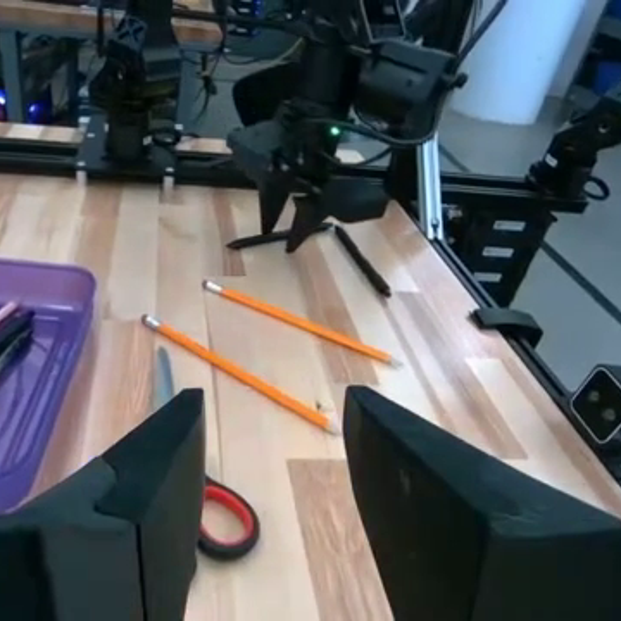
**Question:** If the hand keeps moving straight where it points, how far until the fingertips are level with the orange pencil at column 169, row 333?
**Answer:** About 32.8 centimetres.

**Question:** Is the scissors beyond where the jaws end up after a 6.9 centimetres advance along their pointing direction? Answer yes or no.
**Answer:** Yes.

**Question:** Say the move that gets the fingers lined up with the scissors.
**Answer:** Left: 1.4 centimetres and down: 16.7 centimetres.

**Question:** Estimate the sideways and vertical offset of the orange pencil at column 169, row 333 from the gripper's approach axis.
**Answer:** Left: 6.0 centimetres and down: 11.4 centimetres.

